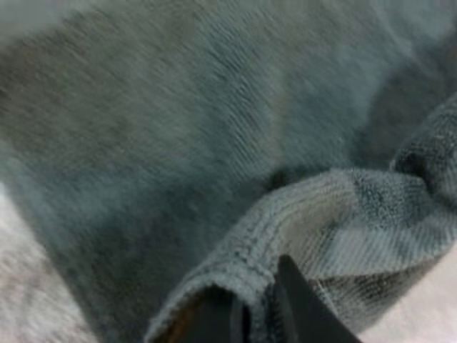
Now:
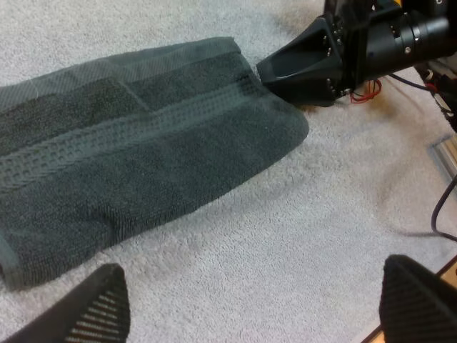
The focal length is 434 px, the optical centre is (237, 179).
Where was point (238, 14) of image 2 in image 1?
out of view
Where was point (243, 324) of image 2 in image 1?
out of view
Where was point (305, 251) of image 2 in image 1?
out of view
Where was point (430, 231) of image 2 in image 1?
out of view
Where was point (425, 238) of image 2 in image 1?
out of view
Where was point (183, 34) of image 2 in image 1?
out of view
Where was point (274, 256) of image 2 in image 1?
out of view
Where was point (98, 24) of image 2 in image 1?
out of view
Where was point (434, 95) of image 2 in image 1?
out of view
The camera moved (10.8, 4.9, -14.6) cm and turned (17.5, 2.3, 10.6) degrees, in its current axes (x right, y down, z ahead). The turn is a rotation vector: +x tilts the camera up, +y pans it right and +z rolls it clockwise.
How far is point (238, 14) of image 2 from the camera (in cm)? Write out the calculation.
Same point in image 1: out of view, so can't triangulate
Depth by eye ≈ 47.9 cm
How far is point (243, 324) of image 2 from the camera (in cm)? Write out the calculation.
Same point in image 1: out of view, so can't triangulate
Depth by eye ≈ 32.9 cm
